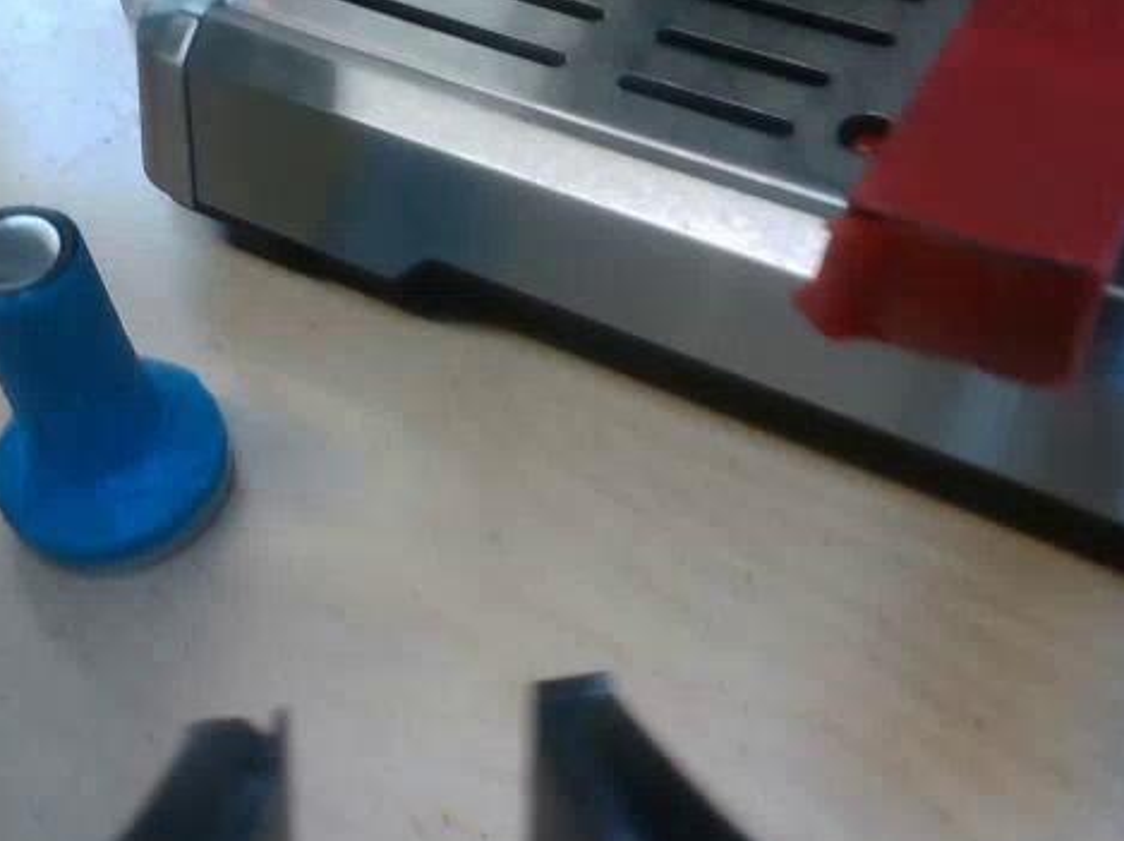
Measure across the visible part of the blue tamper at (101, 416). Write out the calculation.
True span ≈ 7.3 cm
Edges: (58, 211), (132, 563)
Apparent span = √((132 − 58)² + (563 − 211)²) = 360 px
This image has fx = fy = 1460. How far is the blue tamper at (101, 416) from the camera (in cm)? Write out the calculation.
Depth = focal length × true span ÷ apparent span = 1460 × 7.3 ÷ 360 = 29.6 cm
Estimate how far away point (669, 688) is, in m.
0.27
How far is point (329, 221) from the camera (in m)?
0.32
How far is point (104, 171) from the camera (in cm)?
38.3
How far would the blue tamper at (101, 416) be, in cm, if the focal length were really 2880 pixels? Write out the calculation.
Depth = focal length × true span ÷ apparent span = 2880 × 7.3 ÷ 360 = 58.4 cm
